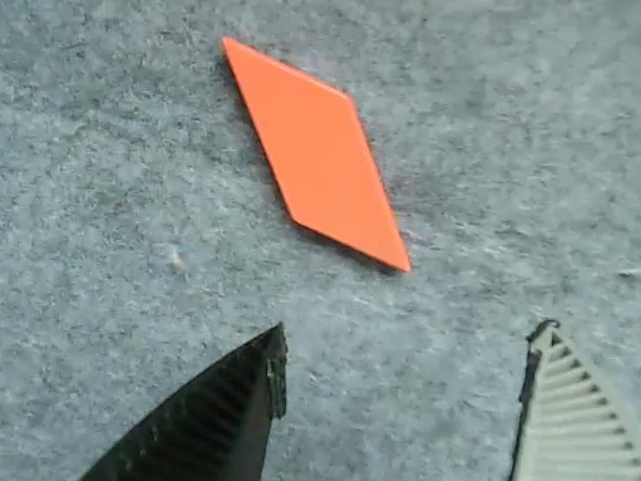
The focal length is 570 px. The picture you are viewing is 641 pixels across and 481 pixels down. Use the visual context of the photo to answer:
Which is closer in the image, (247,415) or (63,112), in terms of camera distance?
(247,415)

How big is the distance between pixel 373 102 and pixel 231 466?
9.8cm

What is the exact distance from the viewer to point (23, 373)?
0.561 ft

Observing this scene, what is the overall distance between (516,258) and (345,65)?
69mm

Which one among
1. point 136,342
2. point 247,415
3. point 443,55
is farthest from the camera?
point 136,342

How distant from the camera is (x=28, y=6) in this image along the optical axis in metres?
0.149

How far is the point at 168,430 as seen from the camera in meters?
0.095

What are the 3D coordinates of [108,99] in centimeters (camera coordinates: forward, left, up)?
(15.3, 5.7, 3.7)

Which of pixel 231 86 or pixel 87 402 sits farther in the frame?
pixel 87 402

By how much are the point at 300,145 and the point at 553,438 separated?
3.64 inches

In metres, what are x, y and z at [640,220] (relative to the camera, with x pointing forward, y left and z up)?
(0.152, -0.085, 0.005)

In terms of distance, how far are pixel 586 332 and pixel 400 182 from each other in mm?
67

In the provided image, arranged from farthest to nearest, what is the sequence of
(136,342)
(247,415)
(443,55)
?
(136,342)
(443,55)
(247,415)

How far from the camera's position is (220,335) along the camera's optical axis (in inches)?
6.48

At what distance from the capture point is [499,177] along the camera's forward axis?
151 millimetres

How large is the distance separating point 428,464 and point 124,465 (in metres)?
0.110

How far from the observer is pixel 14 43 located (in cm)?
15.1

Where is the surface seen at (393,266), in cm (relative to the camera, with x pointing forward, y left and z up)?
(15.8, -2.0, -0.7)

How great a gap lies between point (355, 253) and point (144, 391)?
0.251 ft

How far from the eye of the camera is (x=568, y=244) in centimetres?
15.4

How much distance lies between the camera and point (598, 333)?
159 millimetres

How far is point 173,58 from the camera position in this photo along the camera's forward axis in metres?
0.150

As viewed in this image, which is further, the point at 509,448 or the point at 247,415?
the point at 509,448
